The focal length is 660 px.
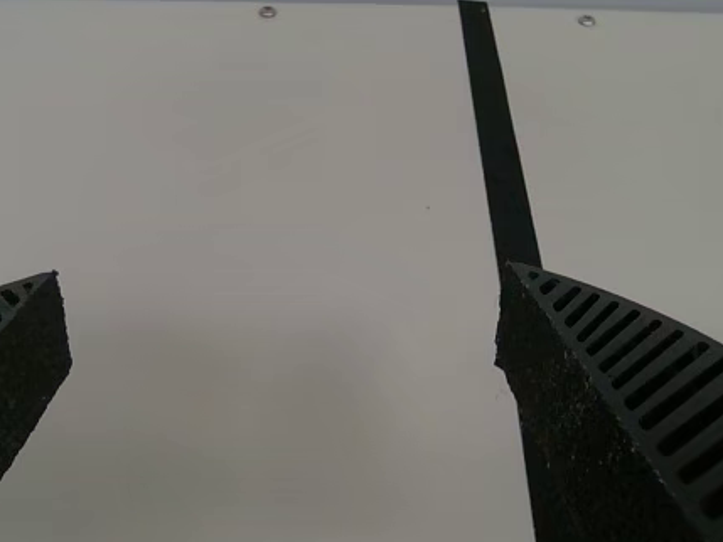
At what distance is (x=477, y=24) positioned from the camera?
0.520 m

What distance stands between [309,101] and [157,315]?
7.79 inches

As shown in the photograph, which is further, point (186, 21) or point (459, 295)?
point (186, 21)

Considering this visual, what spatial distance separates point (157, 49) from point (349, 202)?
8.79 inches

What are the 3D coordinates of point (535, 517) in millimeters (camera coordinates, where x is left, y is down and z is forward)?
(-71, 102, 273)

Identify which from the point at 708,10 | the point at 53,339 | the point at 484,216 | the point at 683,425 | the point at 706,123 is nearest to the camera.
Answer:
the point at 683,425

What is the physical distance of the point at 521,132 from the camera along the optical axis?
437 millimetres

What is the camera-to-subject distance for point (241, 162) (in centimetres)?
41.7

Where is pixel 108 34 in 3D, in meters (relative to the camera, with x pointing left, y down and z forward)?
(0.199, -0.186, 0.514)

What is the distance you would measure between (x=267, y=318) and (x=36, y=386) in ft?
0.756

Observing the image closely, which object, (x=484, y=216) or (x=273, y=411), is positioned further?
(x=484, y=216)

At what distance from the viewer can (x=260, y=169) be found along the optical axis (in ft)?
1.352

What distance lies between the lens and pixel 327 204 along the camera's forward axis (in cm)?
39.3

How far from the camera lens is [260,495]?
10.83 inches

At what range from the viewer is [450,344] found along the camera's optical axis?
0.330 meters

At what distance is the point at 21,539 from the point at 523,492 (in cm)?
21.0

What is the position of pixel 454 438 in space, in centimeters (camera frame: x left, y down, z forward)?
(-4.1, 7.5, 29.6)

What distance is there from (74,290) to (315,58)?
0.831 feet

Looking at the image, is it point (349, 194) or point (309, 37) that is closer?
point (349, 194)

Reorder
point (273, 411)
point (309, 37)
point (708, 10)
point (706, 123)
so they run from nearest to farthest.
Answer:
point (273, 411), point (706, 123), point (309, 37), point (708, 10)

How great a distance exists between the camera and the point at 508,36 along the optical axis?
1.670 ft

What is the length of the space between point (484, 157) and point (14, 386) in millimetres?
359

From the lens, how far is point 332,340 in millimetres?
328
